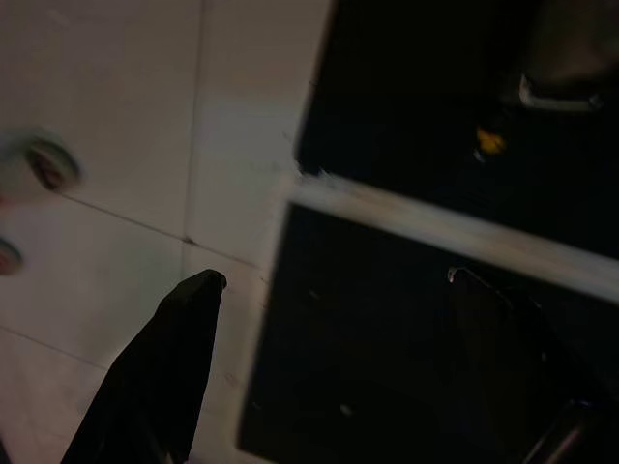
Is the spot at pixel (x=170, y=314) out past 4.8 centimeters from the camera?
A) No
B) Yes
B) Yes
